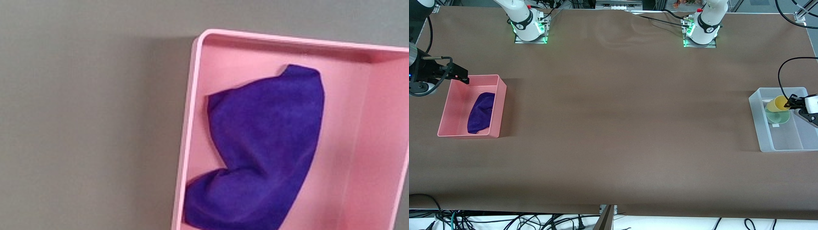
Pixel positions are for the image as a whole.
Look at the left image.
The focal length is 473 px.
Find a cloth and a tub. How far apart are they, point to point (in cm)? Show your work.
Cloth: pixel (257, 155), depth ≈ 54.5 cm
Tub: pixel (391, 174), depth ≈ 51.8 cm
Gap in the image plane ≈ 14.3 cm
Depth gap = 54.5 - 51.8 = 2.7 cm
Straight-line distance = sqrt(gap in the image plane^2 + depth gap^2) = sqrt(14.3^2 + 2.7^2) = 14.6 cm
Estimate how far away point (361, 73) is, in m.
0.572
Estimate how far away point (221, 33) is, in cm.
46.2
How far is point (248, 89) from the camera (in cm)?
55.7
